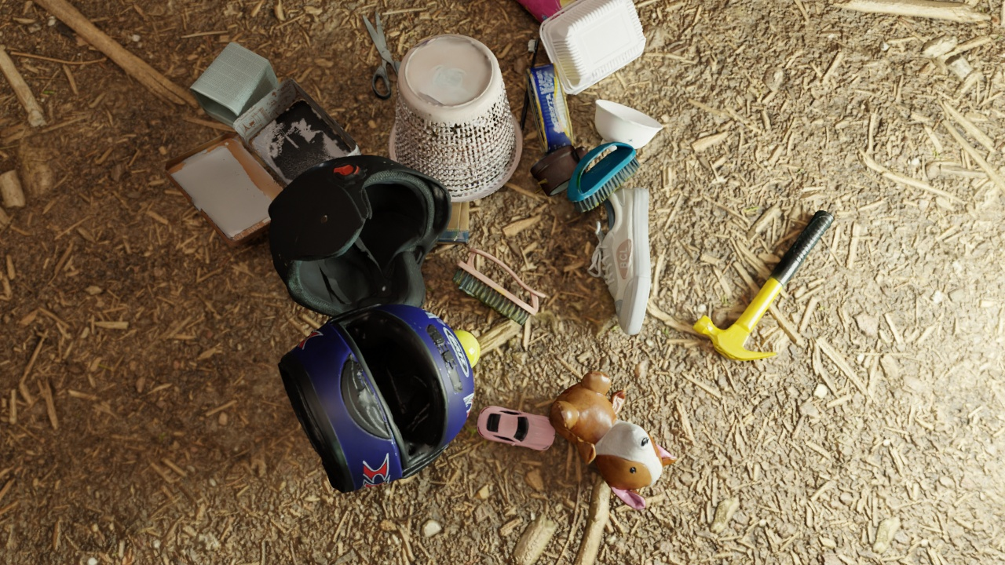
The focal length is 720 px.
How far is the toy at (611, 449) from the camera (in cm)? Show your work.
Opposite edges: (567, 388), (655, 482)
Real span across the view ≈ 19.3 cm
Span in pixels = sqrt((655 - 567)^2 + (482 - 388)^2) = 129 px
Distance = focal length * real span / span in pixels = 720 * 19.3 / 129 = 107.7 cm
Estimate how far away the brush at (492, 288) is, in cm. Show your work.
Opposite edges: (458, 262), (538, 309)
Real span across the view ≈ 14.8 cm
Span in pixels = sqrt((538 - 458)^2 + (309 - 262)^2) = 93 px
Distance = focal length * real span / span in pixels = 720 * 14.8 / 93 = 114.6 cm
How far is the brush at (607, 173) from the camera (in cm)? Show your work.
Opposite edges: (570, 201), (630, 145)
Real span across the view ≈ 13.0 cm
Span in pixels = sqrt((630 - 570)^2 + (201 - 145)^2) = 82 px
Distance = focal length * real span / span in pixels = 720 * 13.0 / 82 = 114.1 cm
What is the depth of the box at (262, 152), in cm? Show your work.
Opposite edges: (197, 210), (323, 111)
Real span across the view ≈ 25.9 cm
Span in pixels = sqrt((323 - 197)^2 + (210 - 111)^2) = 160 px
Distance = focal length * real span / span in pixels = 720 * 25.9 / 160 = 116.5 cm
